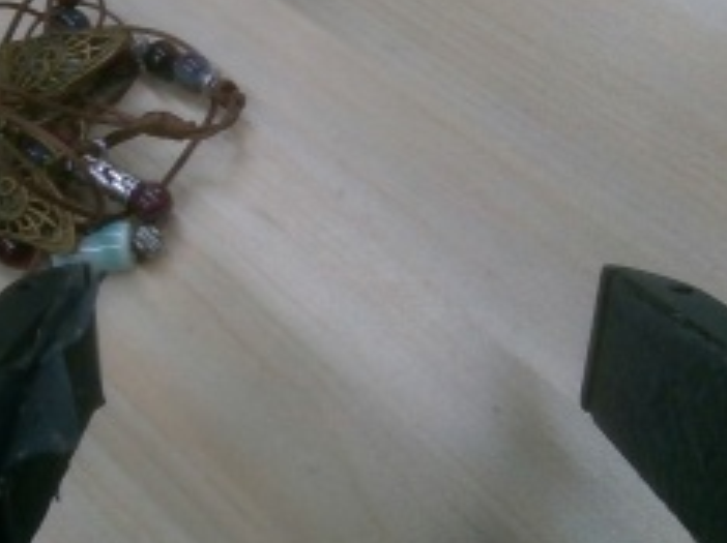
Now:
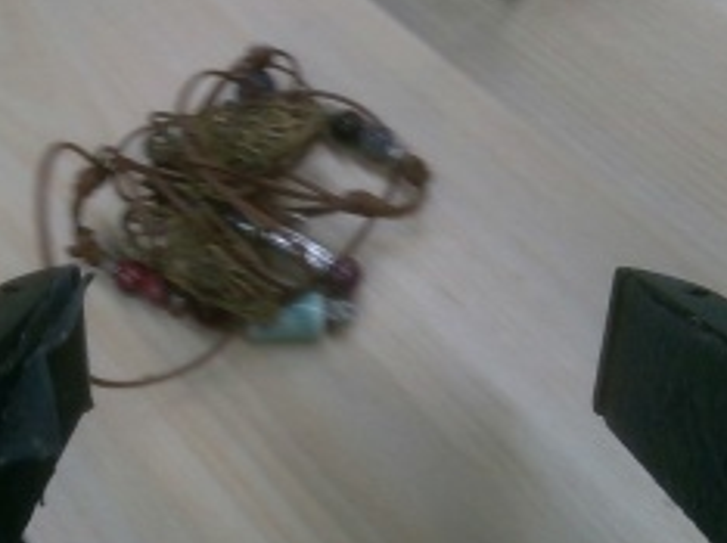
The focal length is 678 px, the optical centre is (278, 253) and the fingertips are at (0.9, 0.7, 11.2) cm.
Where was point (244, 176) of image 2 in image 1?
[39, 104]
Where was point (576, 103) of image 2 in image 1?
[397, 23]
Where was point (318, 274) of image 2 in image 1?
[121, 200]
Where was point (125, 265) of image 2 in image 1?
out of view
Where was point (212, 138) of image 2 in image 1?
[10, 70]
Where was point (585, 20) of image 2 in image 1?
out of view
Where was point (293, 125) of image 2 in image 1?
[91, 51]
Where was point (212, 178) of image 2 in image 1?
[8, 109]
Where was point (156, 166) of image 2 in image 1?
out of view
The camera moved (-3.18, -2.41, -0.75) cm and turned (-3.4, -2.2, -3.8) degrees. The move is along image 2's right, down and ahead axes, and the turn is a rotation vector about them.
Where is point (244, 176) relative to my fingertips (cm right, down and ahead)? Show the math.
Match in image 1: (39, 104)
Lens distortion: small
With the camera's turn undone = (39, 104) rotated by (3.4, 2.2, 3.8) degrees = (76, 49)
Shift in x = 76 − 244 = -168 px
Pixels from centre = 76 − 278 = -202 px
Depth = (focal length × move right − pixels from centre × move ahead) / shift = (678 × (-3.18) − (-202) × (-0.75)) / (-168) = (-2156.04 − 151.5) / (-168) = -2307.54 / (-168) = 13.7 cm
Right of the camera = (x − centre x) × depth / focal length = (244 − 278) × 13.7 / 678 = -0.7 cm
Down from the camera = (y − centre y) × depth / focal length = (176 − 253) × 13.7 / 678 = -1.6 cm
Offset = (right, down, depth) − fingertips = (-0.7, -1.6, 13.7) − (0.9, 0.7, 11.2) = (-1.6, -2.3, 2.5) cm
Is that point where the fingertips would close? no
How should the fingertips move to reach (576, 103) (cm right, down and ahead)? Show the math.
Match in image 1: (397, 23)
Lens distortion: small
With the camera's turn undone = (397, 23) rotated by (3.4, 2.2, 3.8) degrees = (444, -15)
Shift in x = 444 − 576 = -132 px
Pixels from centre = 444 − 278 = 166 px
Depth = (focal length × move right − pixels from centre × move ahead) / shift = (678 × (-3.18) − 166 × (-0.75)) / (-132) = (-2156.04 − (-124.5)) / (-132) = -2031.54 / (-132) = 15.4 cm
Right of the camera = (x − centre x) × depth / focal length = (576 − 278) × 15.4 / 678 = 6.8 cm
Down from the camera = (y − centre y) × depth / focal length = (103 − 253) × 15.4 / 678 = -3.4 cm
Offset = (right, down, depth) − fingertips = (6.8, -3.4, 15.4) − (0.9, 0.7, 11.2) = (5.9, -4.1, 4.2) cm
Is that point where the fingertips would close? no
